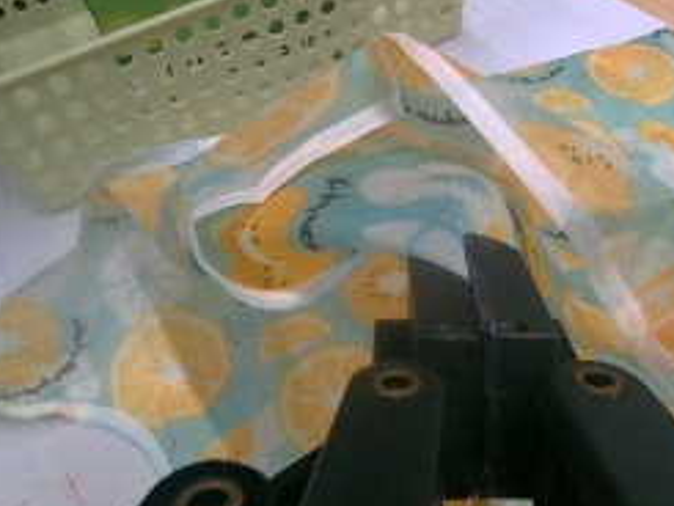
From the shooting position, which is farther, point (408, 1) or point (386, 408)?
point (408, 1)

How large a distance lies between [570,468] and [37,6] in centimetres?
48.9

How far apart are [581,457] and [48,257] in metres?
0.308

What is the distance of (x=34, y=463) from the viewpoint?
24.9 cm

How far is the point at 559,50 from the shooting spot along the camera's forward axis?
35.3 cm

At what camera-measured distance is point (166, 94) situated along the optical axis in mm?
313

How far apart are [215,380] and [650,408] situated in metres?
0.206

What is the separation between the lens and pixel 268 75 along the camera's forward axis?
0.331 metres

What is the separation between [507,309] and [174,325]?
0.208 metres

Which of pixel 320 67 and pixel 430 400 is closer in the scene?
pixel 430 400

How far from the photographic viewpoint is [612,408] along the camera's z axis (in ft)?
0.211

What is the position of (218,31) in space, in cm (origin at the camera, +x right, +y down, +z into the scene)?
(-5.7, -10.8, 30.0)

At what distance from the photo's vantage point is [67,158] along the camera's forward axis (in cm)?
31.4

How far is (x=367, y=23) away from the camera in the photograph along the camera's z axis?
33.5 cm

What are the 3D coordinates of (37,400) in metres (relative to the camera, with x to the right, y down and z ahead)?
(-0.123, 0.061, 0.262)

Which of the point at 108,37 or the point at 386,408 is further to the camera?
the point at 108,37

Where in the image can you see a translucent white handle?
(513, 158)

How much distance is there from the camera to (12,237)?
330 mm
